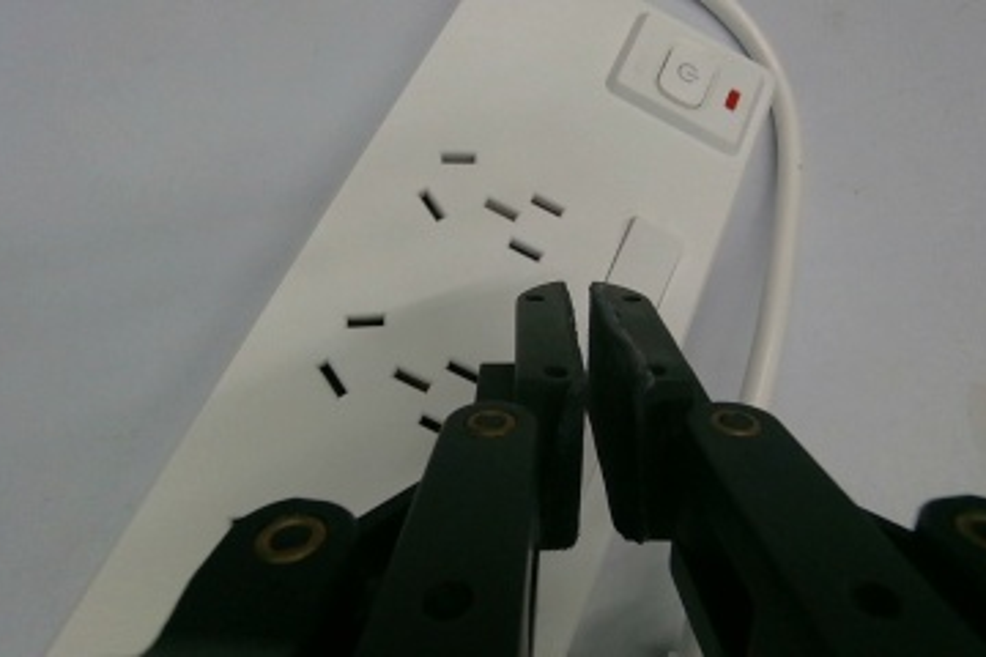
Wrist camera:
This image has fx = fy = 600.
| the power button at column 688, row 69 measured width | 1.4 centimetres |
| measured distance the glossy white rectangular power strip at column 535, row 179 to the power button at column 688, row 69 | 5.4 centimetres |
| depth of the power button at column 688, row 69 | 15.6 centimetres |
